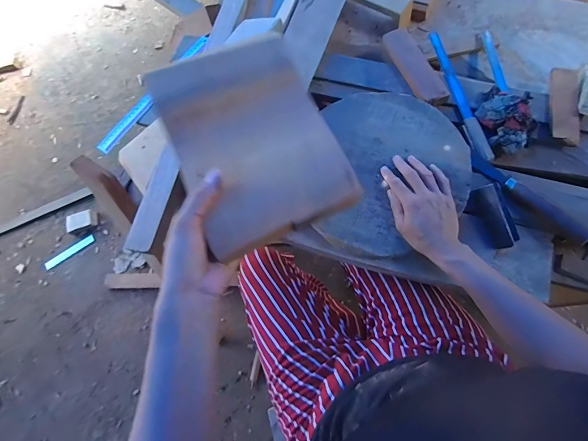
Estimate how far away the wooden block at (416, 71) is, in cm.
63.4
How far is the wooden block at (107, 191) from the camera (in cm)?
61.1
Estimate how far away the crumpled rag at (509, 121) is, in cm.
57.0
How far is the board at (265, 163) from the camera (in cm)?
35.6
